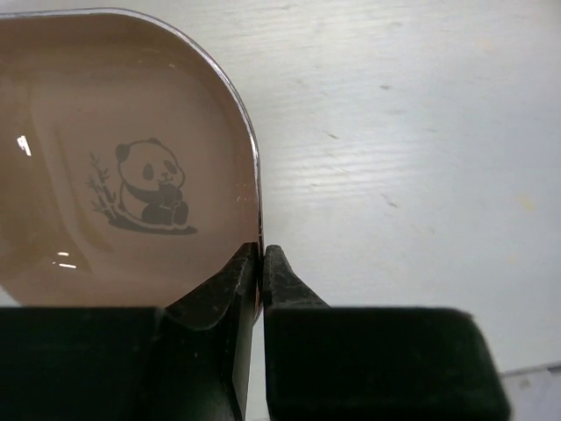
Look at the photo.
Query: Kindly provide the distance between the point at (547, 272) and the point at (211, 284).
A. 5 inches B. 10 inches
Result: B. 10 inches
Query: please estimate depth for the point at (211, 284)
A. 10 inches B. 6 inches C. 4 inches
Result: C. 4 inches
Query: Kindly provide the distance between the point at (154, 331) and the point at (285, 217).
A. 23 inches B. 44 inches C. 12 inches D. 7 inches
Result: D. 7 inches
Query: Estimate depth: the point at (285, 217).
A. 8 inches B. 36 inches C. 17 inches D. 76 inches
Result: A. 8 inches
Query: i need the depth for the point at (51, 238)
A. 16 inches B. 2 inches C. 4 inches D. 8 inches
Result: D. 8 inches
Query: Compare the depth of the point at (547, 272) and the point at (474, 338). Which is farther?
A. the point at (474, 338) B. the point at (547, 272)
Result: B. the point at (547, 272)
